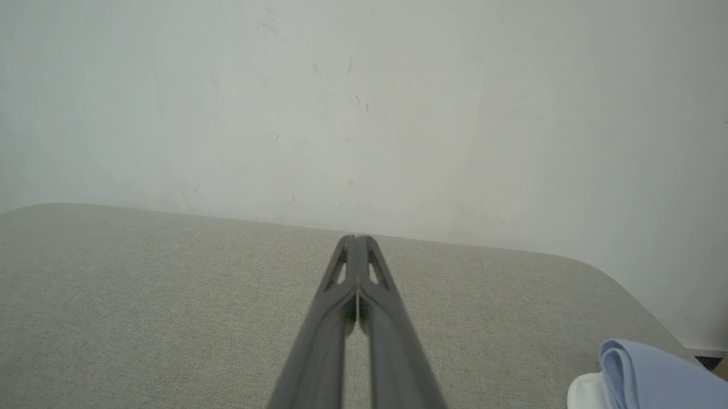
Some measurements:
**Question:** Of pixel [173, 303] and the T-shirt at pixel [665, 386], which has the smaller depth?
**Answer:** The T-shirt at pixel [665, 386] is the nearer one.

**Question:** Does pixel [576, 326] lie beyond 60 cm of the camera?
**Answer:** No.

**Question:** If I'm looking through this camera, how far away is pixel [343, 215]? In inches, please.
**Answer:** Roughly 26.3 in from the viewpoint.

